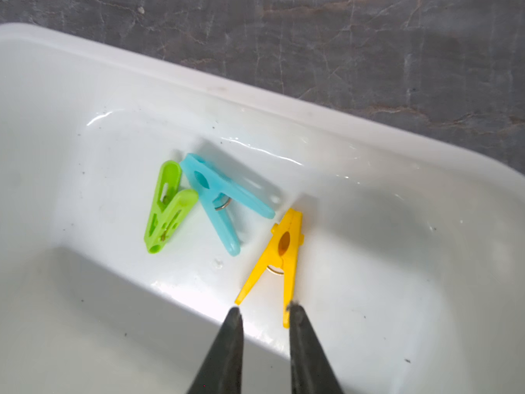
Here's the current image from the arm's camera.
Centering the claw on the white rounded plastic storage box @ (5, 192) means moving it 13.5 cm left and 1.9 cm up.
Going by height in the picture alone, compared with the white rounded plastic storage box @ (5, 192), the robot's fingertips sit lower.
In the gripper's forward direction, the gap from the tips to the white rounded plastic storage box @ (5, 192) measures 5.6 cm.
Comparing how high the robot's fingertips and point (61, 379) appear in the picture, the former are higher.
